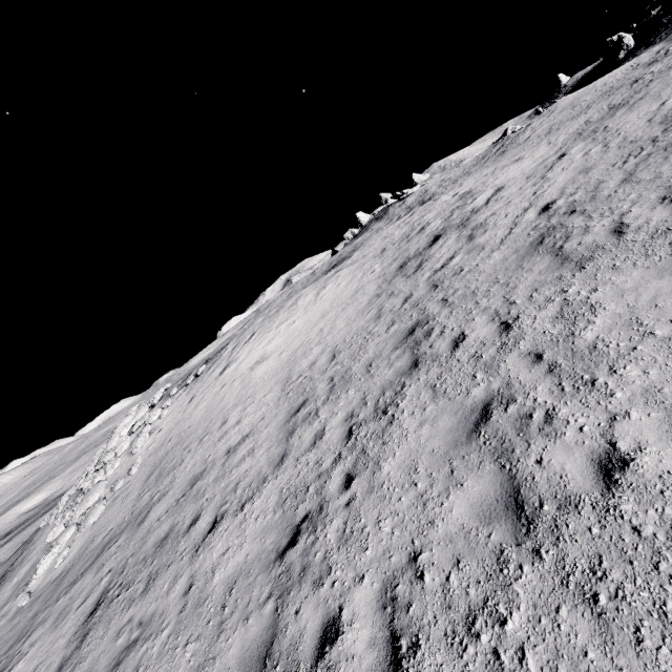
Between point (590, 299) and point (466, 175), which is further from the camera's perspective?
point (466, 175)

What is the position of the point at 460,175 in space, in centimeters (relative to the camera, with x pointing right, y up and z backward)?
(1198, 1541, -3234)

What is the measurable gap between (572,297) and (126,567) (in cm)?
1293

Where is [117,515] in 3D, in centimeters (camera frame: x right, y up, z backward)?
(-840, -687, -1290)

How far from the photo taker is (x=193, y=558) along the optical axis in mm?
7688

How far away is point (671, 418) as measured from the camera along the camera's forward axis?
153 inches

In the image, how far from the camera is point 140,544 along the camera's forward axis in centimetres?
983

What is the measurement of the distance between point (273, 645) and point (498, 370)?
18.6ft

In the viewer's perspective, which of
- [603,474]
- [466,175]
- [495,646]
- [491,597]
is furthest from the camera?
[466,175]

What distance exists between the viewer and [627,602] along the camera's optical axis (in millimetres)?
2994

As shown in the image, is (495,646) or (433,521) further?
(433,521)

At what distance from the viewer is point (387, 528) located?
513cm

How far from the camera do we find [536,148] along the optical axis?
19.8m

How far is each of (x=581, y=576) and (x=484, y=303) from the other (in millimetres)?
6110

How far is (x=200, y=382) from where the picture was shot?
18.4 m

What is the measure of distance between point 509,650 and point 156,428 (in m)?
17.9

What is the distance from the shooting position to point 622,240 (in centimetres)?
693

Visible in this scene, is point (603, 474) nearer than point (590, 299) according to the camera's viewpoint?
Yes

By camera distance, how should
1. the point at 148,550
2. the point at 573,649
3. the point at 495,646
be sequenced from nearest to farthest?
the point at 573,649 → the point at 495,646 → the point at 148,550

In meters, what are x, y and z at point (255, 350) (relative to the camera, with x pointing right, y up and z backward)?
(-3.98, -0.70, -16.66)

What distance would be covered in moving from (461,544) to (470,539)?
5.5 inches

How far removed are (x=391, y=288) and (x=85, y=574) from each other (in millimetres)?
14198

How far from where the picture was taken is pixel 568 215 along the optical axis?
923 centimetres
